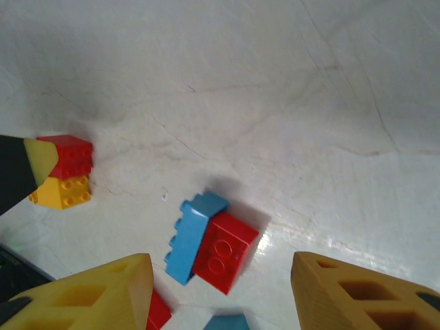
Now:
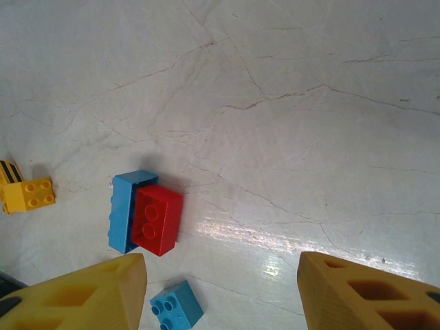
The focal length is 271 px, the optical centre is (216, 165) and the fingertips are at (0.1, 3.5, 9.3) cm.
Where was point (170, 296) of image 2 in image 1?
[222, 327]
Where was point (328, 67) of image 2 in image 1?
out of view
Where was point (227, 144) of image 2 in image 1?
[328, 188]
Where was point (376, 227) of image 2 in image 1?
out of view
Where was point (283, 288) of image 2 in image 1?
out of view
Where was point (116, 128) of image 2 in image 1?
[181, 138]
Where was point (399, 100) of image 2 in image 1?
out of view
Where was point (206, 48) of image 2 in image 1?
[325, 72]
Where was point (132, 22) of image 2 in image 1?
[225, 16]
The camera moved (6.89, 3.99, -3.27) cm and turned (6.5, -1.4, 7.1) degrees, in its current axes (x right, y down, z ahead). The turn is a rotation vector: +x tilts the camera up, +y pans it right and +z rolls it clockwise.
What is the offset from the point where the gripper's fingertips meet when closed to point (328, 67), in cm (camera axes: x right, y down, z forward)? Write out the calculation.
In image 1: out of view, so can't triangulate
Estimated depth ≈ 15.8 cm
Right of the camera = (x - centre x) * depth / focal length = (328 - 216) * 15.8 / 271 = 6.5 cm
Down from the camera = (y - centre y) * depth / focal length = (67 - 165) * 15.8 / 271 = -5.7 cm
Offset = (right, down, depth) - fingertips = (6.5, -5.7, 15.8) - (0.1, 3.5, 9.3) = (6.4, -9.2, 6.5) cm
Would the fingertips close on that exact spot? no
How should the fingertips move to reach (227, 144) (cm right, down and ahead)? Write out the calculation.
In image 1: (328, 188)
Lens distortion: small
With the camera's turn undone = (328, 188) rotated by (-6.5, 1.4, -7.1) degrees = (341, 205)
Parallax in x = 341 - 227 = 114 px
Pixels from centre = 341 - 216 = 125 px
Depth = (focal length * move right - pixels from centre * move ahead) / parallax = (271 * 6.89 - 125 * (-3.27)) / 114 = (1867.19 - (-408.75)) / 114 = 2275.94 / 114 = 20.0 cm
Right of the camera = (x - centre x) * depth / focal length = (227 - 216) * 20.0 / 271 = 0.8 cm
Down from the camera = (y - centre y) * depth / focal length = (144 - 165) * 20.0 / 271 = -1.5 cm
Offset = (right, down, depth) - fingertips = (0.8, -1.5, 20.0) - (0.1, 3.5, 9.3) = (0.7, -5.0, 10.7) cm
Would the fingertips close on that exact spot? no
